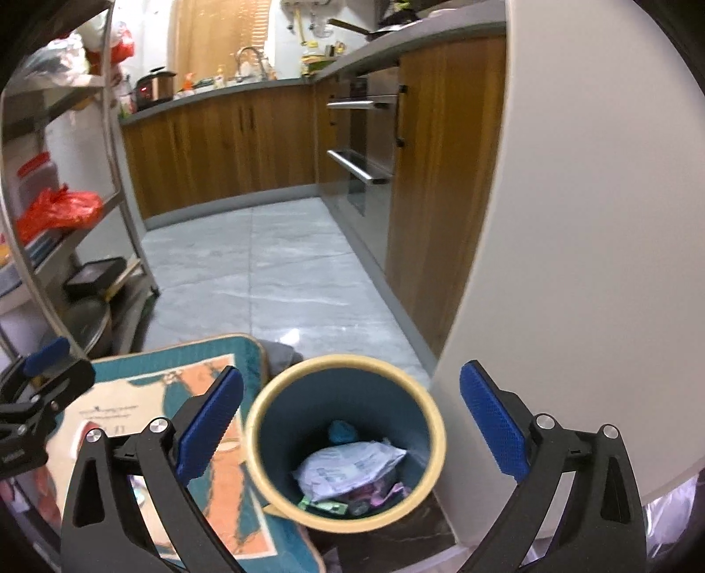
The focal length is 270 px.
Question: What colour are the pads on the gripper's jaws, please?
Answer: The pads on the gripper's jaws are blue.

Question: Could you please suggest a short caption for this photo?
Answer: Robot gripper above a kitchen bin

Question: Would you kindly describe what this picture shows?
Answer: A gripper with two open jaws faces a round container holding some rubbish, beside a printed mat and a metal shelf, with a kitchen with wooden cabinets and a grey tiled floor behind.

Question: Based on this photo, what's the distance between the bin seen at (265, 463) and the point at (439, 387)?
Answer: 27.3 centimeters

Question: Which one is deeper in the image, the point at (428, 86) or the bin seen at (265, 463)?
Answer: the point at (428, 86)

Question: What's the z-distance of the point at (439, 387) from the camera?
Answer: 37.9 centimeters

